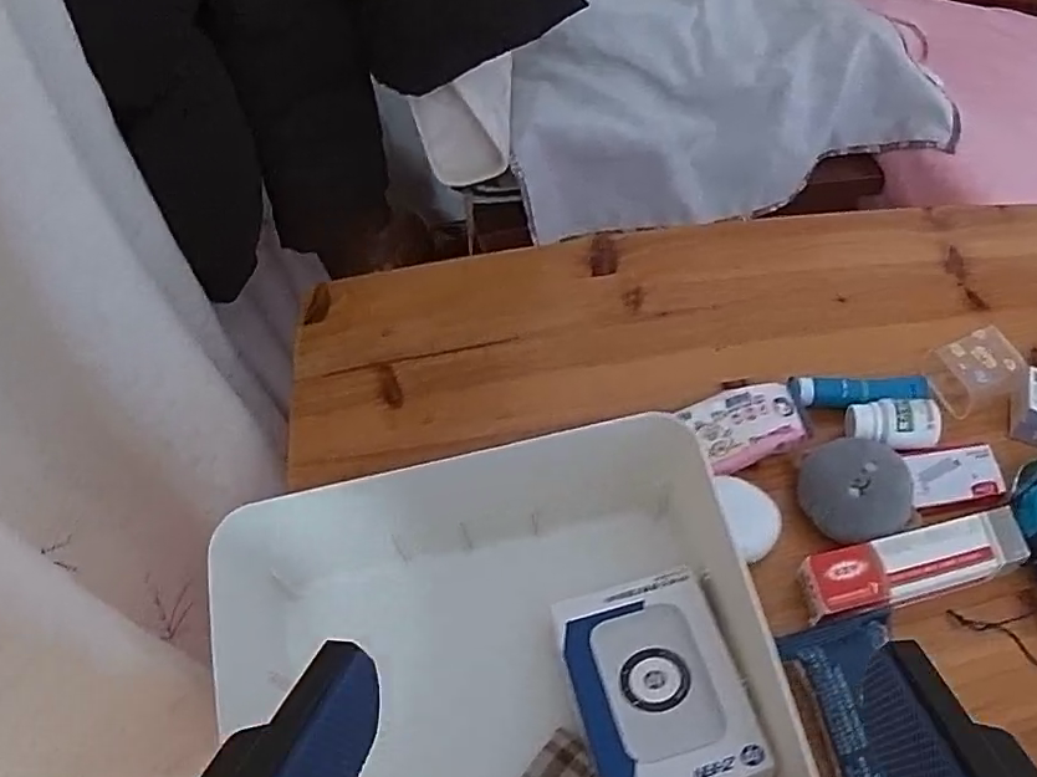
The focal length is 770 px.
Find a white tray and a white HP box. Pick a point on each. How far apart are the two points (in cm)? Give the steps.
White tray: at (440, 565), depth ≈ 42.8 cm
White HP box: at (662, 699), depth ≈ 34.9 cm
Gap across the image ≈ 13.2 cm
Depth gap = 42.8 − 34.9 = 7.9 cm
Straight-line distance = √(gap across the image² + depth gap²) = √(13.2² + 7.9²) = 15.4 cm
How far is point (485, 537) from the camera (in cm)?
42.8
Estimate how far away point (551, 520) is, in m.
0.431
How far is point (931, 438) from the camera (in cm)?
43.7
